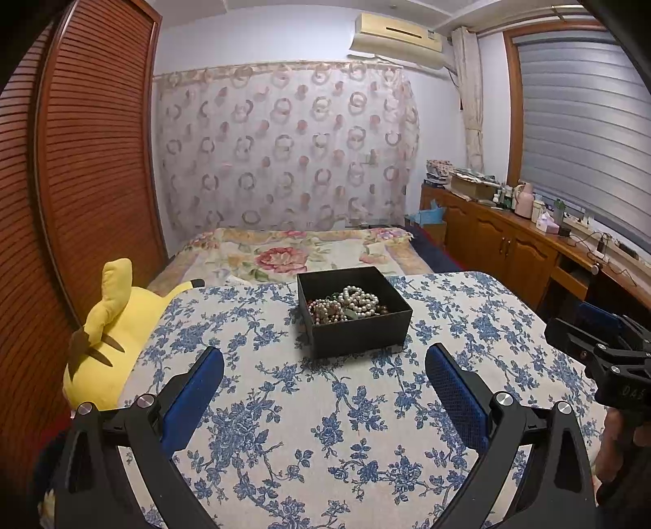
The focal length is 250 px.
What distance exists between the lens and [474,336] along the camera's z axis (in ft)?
1.078

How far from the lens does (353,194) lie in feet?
7.054

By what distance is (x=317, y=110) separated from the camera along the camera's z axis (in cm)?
174.6

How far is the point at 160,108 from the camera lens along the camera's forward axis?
4.681 feet

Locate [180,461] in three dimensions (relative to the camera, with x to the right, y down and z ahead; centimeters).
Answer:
(-14.1, 17.9, 16.2)

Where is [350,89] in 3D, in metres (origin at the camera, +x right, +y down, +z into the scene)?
(0.221, -1.596, 1.681)

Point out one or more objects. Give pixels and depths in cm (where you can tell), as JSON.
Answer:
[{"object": "floral cover", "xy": [284, 256], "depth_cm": 124.1}, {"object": "yellow plush toy", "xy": [105, 338]}, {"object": "black open box", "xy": [357, 334], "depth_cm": 29.3}, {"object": "blue-flowered tablecloth", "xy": [326, 407], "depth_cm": 24.1}]

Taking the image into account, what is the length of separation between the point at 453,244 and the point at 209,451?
2.058 m

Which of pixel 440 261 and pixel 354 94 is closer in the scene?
pixel 440 261

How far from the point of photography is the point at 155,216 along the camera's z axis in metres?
1.060

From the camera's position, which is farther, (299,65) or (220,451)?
(299,65)

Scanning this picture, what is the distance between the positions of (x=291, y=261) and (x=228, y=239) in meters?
0.426

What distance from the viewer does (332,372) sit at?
0.931 ft

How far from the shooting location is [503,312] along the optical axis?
0.376 metres

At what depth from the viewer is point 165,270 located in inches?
39.05

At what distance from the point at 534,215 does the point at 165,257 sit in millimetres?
2300

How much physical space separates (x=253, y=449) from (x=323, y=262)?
3.383 ft

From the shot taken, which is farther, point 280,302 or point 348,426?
point 280,302
